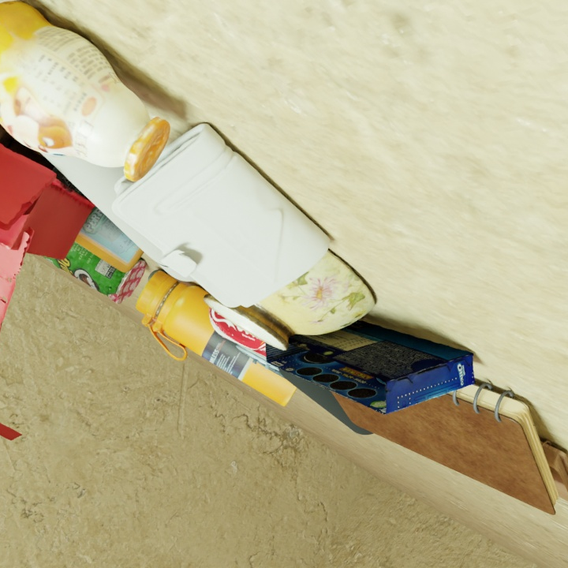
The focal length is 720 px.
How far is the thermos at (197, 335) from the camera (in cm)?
93.2
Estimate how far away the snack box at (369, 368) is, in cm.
54.1
